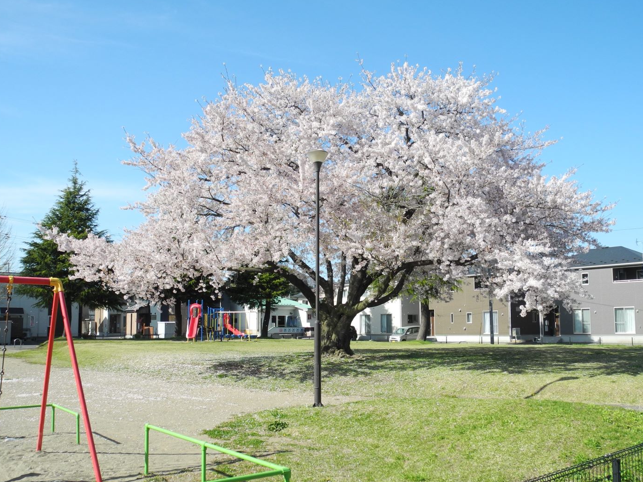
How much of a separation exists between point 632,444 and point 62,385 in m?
16.6

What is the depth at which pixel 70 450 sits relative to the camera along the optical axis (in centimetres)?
982

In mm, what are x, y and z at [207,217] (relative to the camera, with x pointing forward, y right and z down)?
(21794, -4256, -874)

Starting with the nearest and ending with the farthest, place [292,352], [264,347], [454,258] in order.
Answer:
[454,258] < [292,352] < [264,347]

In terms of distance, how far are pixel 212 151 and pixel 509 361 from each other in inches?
534

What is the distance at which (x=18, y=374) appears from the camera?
2238cm

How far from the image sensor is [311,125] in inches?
817

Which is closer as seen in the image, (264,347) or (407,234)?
(407,234)

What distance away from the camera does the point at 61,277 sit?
47996mm

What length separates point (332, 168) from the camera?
20.6m

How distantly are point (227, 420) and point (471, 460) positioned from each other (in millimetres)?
5667

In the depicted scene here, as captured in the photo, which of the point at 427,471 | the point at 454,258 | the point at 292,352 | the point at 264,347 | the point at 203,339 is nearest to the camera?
the point at 427,471

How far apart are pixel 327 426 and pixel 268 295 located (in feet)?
137

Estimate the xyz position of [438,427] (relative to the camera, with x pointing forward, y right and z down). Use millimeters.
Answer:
(10822, 2169, 3477)

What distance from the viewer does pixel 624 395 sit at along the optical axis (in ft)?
49.1

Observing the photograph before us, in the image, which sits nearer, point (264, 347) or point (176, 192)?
point (176, 192)

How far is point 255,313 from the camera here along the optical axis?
63.3 meters

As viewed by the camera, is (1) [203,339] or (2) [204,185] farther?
(1) [203,339]

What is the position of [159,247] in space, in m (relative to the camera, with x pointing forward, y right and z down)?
(21.38, -5.93, 0.25)

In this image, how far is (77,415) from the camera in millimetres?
10570

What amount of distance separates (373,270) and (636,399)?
10.9 m

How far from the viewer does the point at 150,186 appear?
23.5m

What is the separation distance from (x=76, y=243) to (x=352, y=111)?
12072 millimetres
